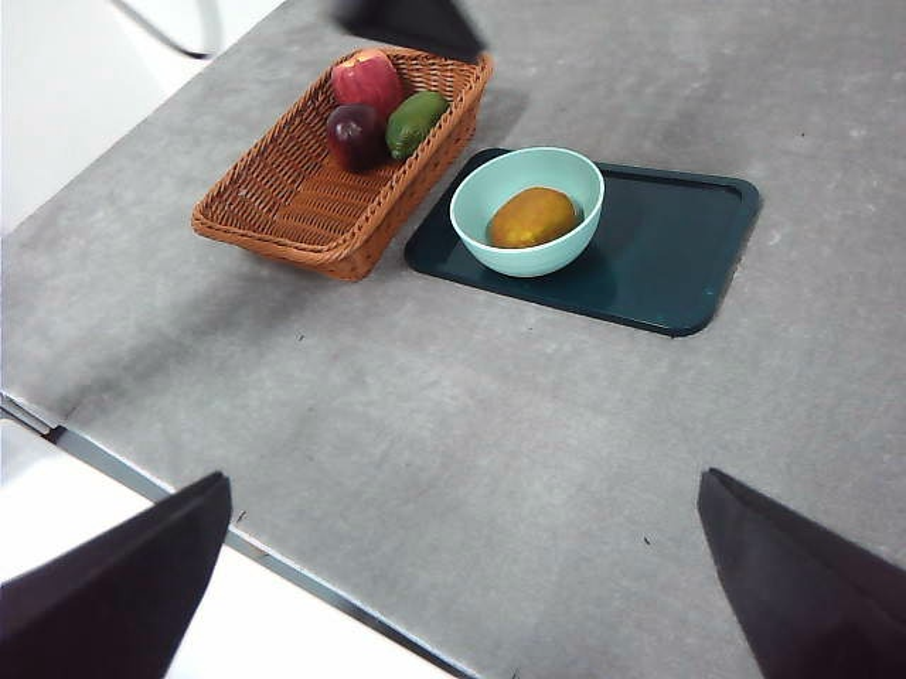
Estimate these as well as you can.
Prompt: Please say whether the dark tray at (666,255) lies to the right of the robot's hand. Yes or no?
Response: yes

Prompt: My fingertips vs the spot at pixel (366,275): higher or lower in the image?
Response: lower

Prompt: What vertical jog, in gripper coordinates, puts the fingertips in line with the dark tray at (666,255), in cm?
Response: down: 4.8 cm

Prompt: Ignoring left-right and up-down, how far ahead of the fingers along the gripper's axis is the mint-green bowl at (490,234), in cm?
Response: 41.2 cm

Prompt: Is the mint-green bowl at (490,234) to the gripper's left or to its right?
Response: right

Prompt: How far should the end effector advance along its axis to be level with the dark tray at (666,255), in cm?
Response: 38.0 cm

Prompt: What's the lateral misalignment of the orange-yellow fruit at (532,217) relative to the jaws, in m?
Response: right: 0.053 m

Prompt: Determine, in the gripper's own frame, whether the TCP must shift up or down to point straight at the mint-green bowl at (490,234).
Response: down

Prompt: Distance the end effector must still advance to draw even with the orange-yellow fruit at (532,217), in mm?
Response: 390 mm

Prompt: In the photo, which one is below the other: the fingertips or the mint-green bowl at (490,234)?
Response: the fingertips

